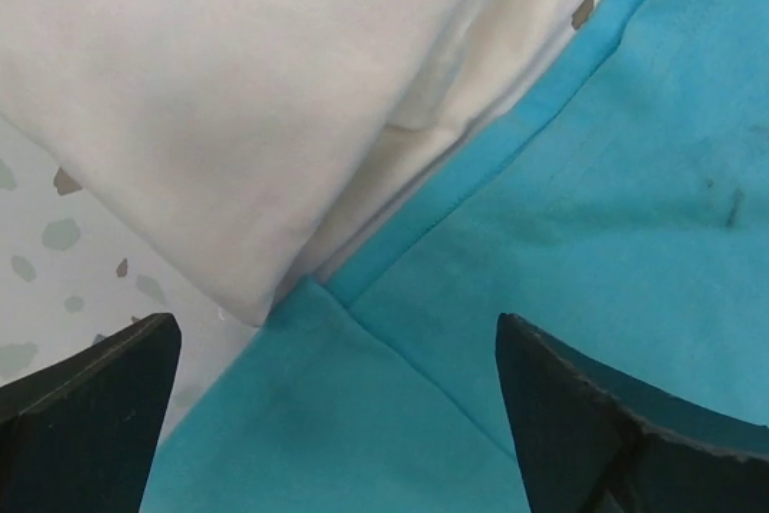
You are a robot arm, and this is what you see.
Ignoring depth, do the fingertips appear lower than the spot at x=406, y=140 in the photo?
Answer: yes
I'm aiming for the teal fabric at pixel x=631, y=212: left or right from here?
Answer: right
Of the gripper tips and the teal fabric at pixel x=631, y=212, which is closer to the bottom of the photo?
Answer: the gripper tips
